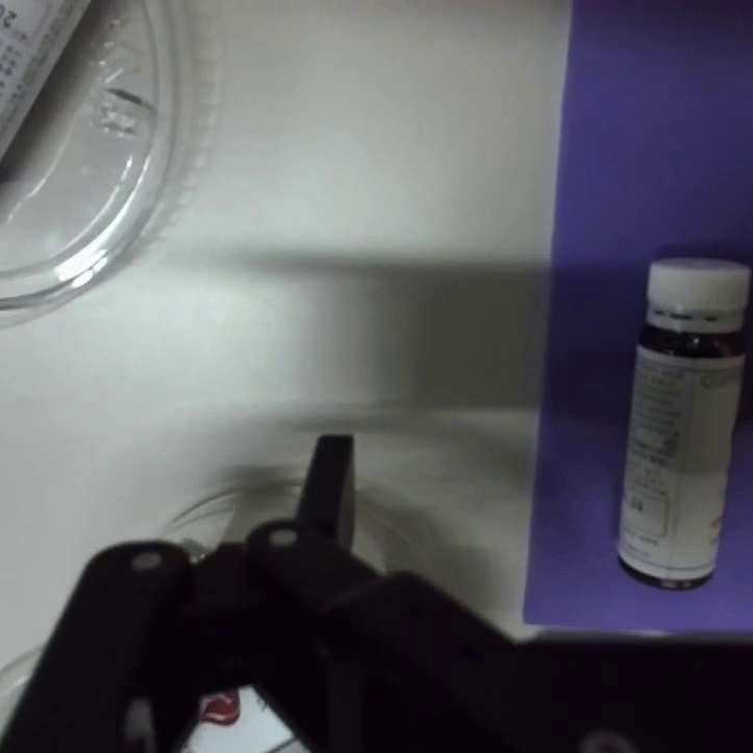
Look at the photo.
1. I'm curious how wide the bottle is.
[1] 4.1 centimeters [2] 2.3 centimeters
2
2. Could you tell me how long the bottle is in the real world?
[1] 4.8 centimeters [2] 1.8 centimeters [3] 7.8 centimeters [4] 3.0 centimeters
3
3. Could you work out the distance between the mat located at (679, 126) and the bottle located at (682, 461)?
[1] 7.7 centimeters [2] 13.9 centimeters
1
